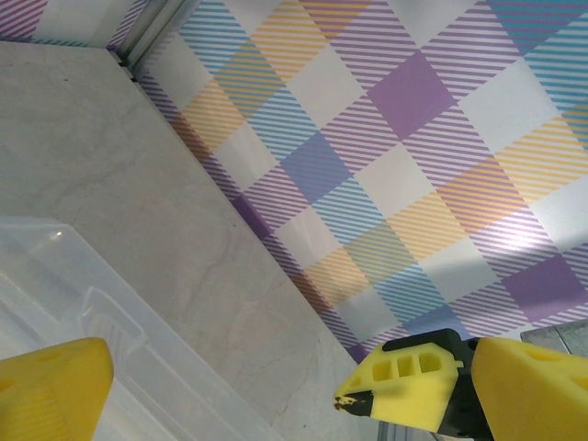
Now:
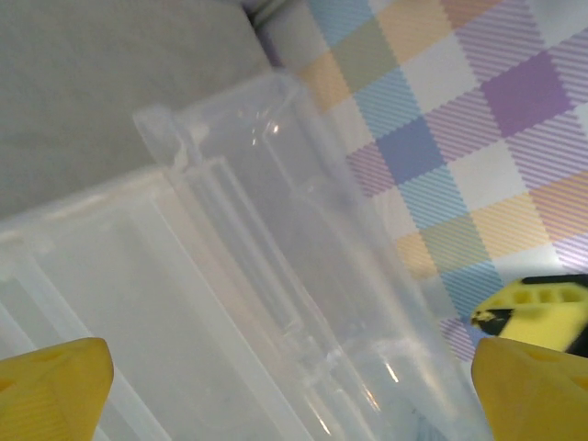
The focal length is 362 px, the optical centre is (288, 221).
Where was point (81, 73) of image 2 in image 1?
out of view
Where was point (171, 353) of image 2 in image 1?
out of view
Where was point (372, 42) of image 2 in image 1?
[253, 64]
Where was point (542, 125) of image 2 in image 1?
[433, 123]
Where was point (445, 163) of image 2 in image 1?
[351, 174]
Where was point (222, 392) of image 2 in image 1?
out of view
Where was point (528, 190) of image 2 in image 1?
[436, 188]
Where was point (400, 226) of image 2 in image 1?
[323, 245]
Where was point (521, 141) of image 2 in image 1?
[417, 141]
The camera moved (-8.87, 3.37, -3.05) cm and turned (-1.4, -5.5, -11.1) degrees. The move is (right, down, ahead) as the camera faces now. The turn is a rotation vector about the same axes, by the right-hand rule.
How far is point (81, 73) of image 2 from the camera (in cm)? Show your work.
Match in image 1: out of view, so can't triangulate
Depth by eye: about 30.1 cm
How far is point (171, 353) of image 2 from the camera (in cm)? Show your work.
Match in image 1: out of view, so can't triangulate
Depth by eye: about 27.5 cm
